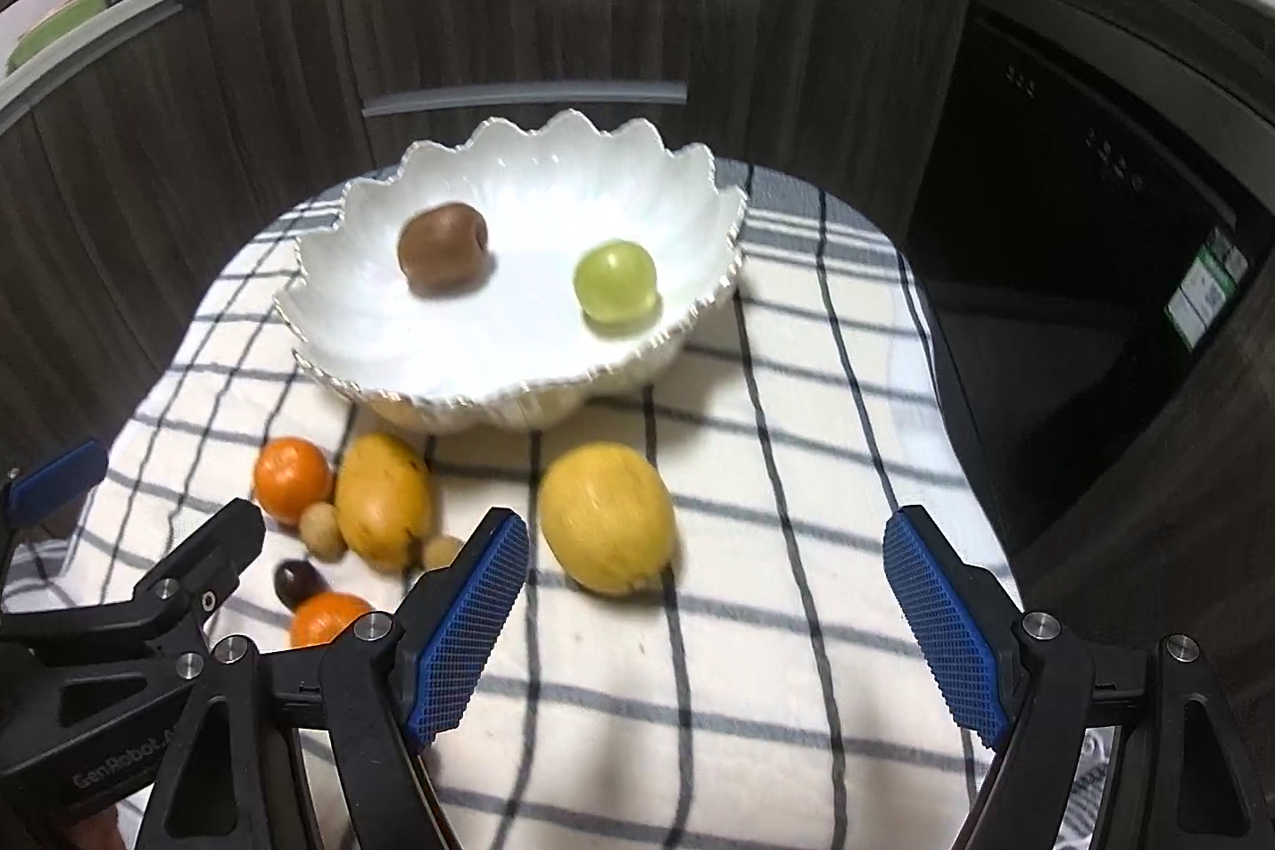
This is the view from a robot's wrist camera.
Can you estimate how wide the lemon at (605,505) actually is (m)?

0.051 m

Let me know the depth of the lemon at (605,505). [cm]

19.5 cm

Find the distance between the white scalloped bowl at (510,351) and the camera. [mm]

303 mm

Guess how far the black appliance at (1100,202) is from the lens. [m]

0.391 m

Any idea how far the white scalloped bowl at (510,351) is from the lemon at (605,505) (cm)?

14.4 cm

